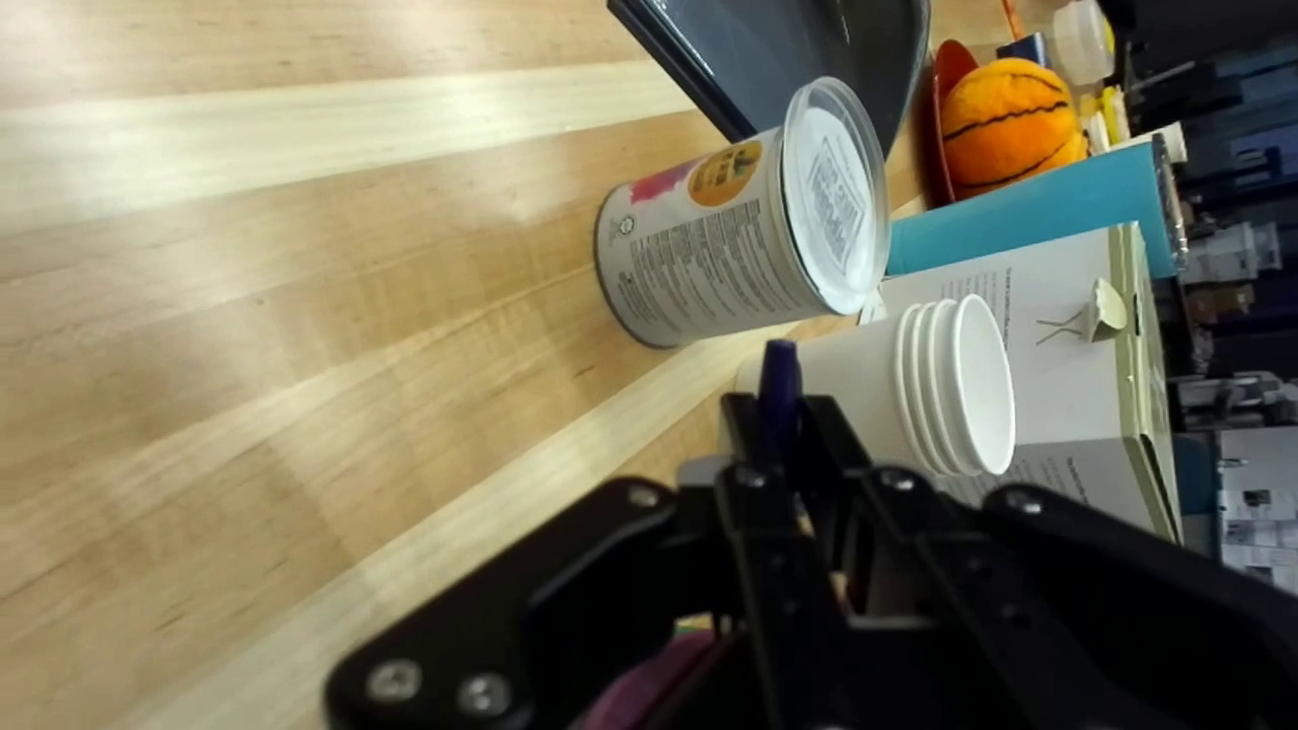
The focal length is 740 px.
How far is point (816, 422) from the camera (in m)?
0.154
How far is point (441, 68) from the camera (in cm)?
25.6
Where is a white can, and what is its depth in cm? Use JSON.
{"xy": [741, 239], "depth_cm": 25.8}
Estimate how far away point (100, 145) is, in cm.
17.6
